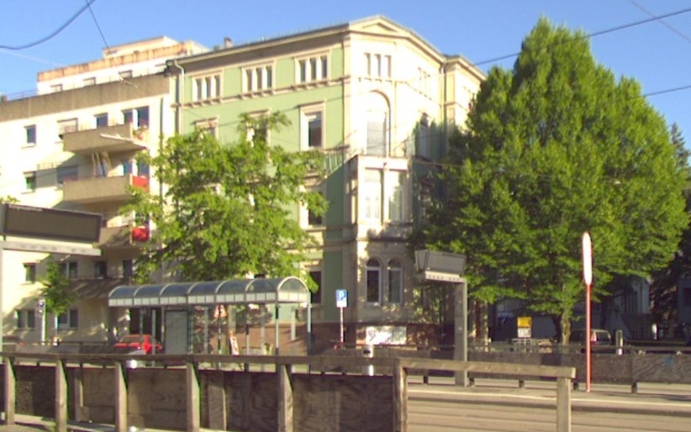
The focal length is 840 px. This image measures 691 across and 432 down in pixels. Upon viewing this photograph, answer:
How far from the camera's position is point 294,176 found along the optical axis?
129 ft

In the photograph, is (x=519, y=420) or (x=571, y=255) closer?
(x=519, y=420)

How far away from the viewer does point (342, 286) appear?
40.9 metres

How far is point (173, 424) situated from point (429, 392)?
10856 mm

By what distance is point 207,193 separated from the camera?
1486 inches

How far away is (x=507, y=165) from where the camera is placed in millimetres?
34180

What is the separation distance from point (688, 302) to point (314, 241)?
4805cm

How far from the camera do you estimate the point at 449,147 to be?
4225 centimetres

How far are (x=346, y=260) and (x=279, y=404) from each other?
33.1m

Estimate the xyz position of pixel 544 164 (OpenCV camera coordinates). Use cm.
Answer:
(804, -201, 3402)

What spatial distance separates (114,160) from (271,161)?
1089cm

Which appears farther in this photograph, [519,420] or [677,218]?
[677,218]

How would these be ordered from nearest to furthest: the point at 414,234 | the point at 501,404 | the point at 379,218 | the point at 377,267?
the point at 501,404, the point at 377,267, the point at 414,234, the point at 379,218

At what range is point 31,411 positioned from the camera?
11.4m

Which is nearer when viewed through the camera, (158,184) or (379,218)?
(158,184)

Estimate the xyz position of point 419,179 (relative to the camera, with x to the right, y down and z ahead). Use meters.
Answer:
(3.84, -1.80, 43.70)

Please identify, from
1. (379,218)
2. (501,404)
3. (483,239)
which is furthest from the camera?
(379,218)

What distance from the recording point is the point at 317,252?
41979 millimetres

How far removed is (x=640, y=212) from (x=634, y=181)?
6.23ft

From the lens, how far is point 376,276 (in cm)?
4804

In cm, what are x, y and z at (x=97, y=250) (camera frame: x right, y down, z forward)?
(-404, 57, 1388)

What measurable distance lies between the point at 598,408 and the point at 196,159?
25274mm

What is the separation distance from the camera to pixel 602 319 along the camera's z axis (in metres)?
68.7
